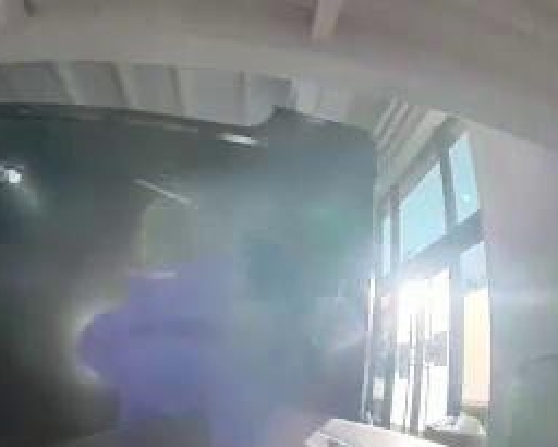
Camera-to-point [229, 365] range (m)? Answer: 0.09
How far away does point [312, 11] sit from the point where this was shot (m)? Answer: 1.72
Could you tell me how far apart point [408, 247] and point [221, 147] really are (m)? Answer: 5.57
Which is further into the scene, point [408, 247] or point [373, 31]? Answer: point [408, 247]
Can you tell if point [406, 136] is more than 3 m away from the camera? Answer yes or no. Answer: yes
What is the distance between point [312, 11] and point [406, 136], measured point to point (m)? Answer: 4.04
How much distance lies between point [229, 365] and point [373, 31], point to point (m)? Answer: 2.11
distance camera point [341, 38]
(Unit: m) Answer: 1.73
